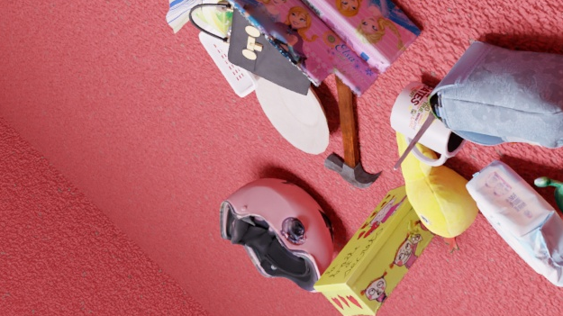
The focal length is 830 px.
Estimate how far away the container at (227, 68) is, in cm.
136.3
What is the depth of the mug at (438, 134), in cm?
113.3
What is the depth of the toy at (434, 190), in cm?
122.4
